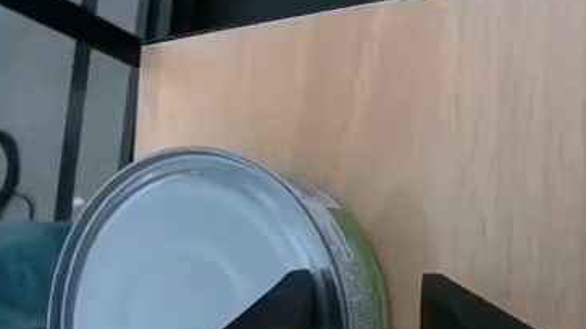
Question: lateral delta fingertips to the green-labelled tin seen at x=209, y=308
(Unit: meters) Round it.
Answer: 0.04m to the left

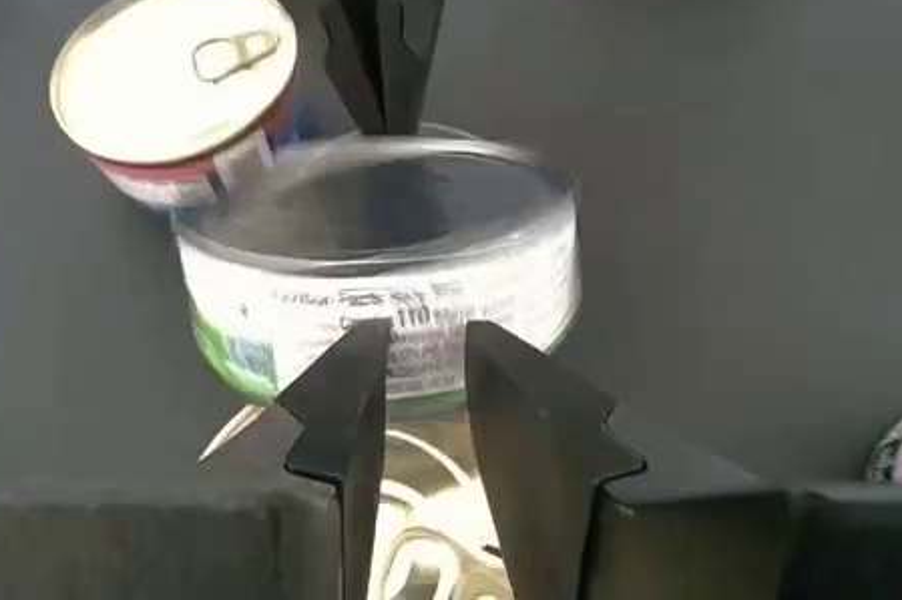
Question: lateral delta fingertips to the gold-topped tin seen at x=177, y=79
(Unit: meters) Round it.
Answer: 0.07m to the left

